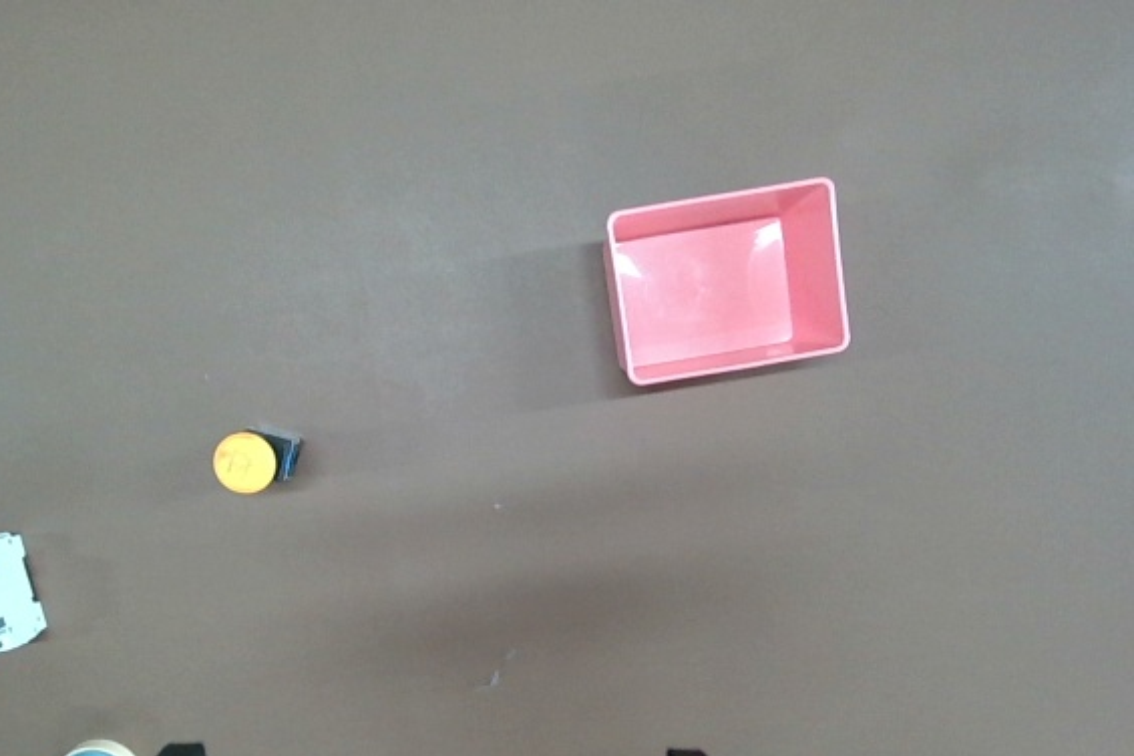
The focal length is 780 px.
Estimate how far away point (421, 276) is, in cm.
55.2
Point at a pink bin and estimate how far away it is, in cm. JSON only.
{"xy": [724, 282], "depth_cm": 55.5}
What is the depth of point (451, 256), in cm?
55.0
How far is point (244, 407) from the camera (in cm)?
56.2
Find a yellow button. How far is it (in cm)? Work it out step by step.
Location: (242, 457)
Endpoints: (214, 463), (276, 463)
Apparent size = 276 - 214 = 62 px
Real size ≈ 3.9 cm
Distance from the camera = focal length · real size / apparent size = 780 · 3.9 / 62 = 49.1 cm
